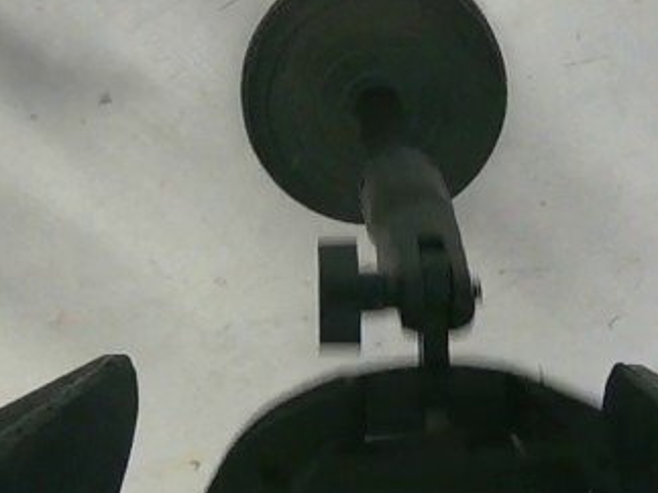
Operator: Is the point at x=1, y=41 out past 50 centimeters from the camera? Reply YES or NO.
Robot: NO
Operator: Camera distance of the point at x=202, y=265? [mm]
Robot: 370 millimeters
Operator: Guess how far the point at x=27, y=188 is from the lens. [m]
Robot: 0.353 meters
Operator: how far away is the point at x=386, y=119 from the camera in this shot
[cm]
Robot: 32.1 centimeters
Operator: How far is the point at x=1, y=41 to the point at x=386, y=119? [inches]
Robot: 6.1 inches
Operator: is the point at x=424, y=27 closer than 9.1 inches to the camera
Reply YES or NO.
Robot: NO
